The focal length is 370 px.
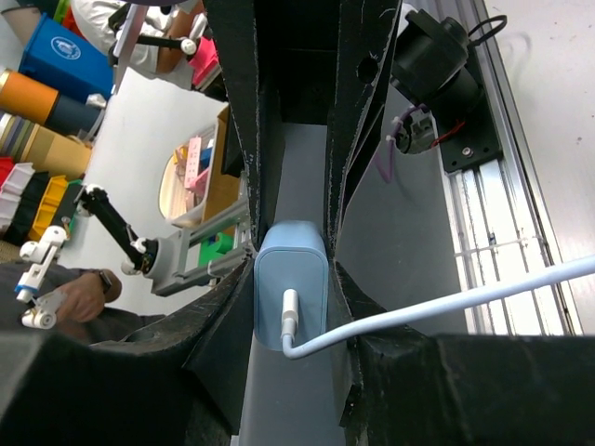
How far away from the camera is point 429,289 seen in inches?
17.35

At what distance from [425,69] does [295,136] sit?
0.939 ft

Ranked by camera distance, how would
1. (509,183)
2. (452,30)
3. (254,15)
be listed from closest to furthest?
1. (254,15)
2. (452,30)
3. (509,183)

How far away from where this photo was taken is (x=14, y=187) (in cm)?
174.5

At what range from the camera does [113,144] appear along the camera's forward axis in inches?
82.96

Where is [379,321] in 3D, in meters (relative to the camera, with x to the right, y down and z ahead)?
(0.017, 0.022, 0.080)

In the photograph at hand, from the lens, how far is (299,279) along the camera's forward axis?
13.3cm

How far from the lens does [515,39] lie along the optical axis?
46.9 cm

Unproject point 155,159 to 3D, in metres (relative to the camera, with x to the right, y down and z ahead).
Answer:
(-0.676, -0.282, 1.652)

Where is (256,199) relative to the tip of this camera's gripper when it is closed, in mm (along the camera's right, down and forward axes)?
(-16, -28, 11)

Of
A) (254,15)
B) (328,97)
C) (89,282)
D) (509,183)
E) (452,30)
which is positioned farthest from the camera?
(89,282)

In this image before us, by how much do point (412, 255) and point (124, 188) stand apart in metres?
1.673

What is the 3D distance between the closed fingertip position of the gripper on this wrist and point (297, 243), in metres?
0.019

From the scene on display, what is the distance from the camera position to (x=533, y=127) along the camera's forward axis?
1.363 ft

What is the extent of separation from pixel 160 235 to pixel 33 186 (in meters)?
0.987

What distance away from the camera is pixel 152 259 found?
2.937ft

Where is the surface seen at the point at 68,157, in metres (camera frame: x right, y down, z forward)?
(-1.325, -0.359, 2.027)

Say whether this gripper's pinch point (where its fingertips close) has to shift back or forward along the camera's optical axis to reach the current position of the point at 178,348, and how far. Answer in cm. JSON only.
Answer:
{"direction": "back", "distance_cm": 8.6}

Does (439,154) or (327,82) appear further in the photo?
(439,154)

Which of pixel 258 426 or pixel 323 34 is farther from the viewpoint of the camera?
pixel 258 426

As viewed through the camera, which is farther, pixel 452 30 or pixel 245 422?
pixel 245 422

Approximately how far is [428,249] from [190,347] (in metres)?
0.431

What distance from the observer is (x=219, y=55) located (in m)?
0.138

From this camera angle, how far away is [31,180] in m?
1.816

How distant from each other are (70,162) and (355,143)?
7.666 ft

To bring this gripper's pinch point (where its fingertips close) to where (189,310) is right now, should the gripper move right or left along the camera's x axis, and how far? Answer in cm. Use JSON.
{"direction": "left", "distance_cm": 2.4}

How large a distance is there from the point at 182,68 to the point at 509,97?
1171mm
